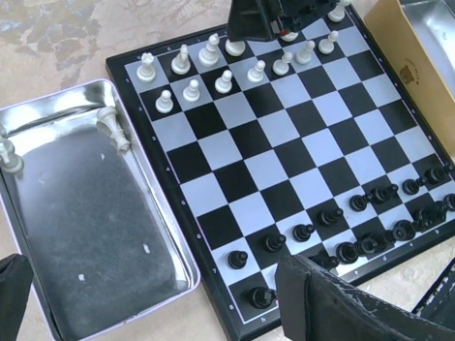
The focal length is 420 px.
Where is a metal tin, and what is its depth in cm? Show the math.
Position in the image: (96, 231)
Opposite edges: (46, 96), (131, 319)
Apparent span = sqrt((131 - 46)**2 + (319 - 96)**2) = 239 px
Physical span ~ 19.5 cm
Depth = focal length * physical span / apparent span = 420 * 19.5 / 239 = 34.3 cm
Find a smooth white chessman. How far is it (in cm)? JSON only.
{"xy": [181, 64], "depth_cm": 38.6}
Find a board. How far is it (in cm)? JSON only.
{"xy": [266, 151], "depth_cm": 38.6}
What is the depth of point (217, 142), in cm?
38.1
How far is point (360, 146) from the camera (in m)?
0.402
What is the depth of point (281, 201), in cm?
37.2
